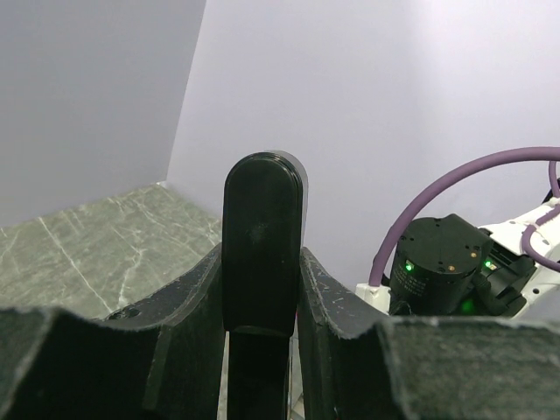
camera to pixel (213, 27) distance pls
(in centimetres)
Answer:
Around 79.7 cm.
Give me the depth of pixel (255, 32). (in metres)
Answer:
Around 0.760 m.
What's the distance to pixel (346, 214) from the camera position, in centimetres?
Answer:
Around 79.4 cm.
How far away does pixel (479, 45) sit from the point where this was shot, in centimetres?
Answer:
Around 60.0 cm.
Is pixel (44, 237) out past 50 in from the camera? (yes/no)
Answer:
No.
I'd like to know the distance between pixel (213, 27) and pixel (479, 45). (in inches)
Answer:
Around 22.1 in.
